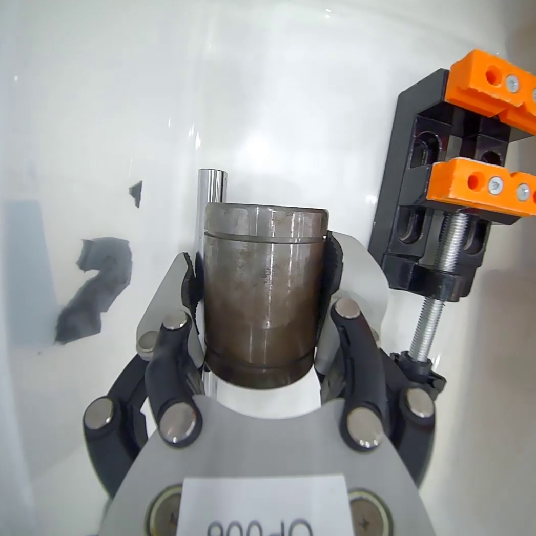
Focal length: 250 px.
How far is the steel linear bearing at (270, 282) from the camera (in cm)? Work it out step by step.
Physical size ≈ 6.8 cm
Opposite edges: (263, 389), (275, 206)
Size in the image = √((275 − 263)² + (389 − 206)²) = 183 px
Depth = focal length × physical size / size in the image = 250 × 6.8 / 183 = 9.3 cm
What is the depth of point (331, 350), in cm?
8.3
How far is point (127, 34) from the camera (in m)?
0.114
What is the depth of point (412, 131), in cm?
12.1
